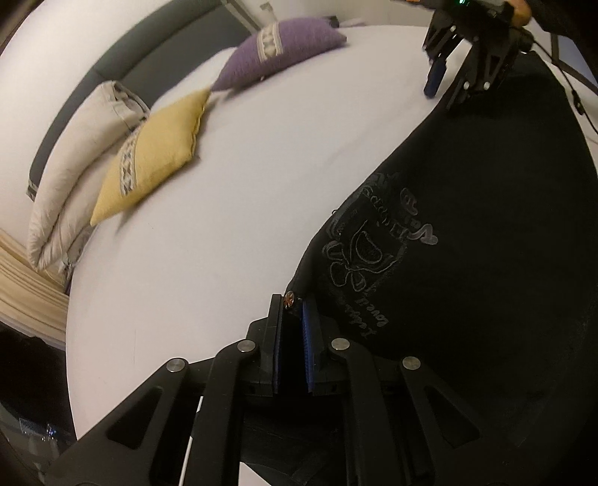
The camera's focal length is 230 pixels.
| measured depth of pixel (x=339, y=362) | 7.3 centimeters |
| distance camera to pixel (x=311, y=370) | 6.9 centimeters |
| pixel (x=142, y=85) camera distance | 80.4 centimeters |
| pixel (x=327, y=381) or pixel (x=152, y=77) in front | Pixel (x=327, y=381) |
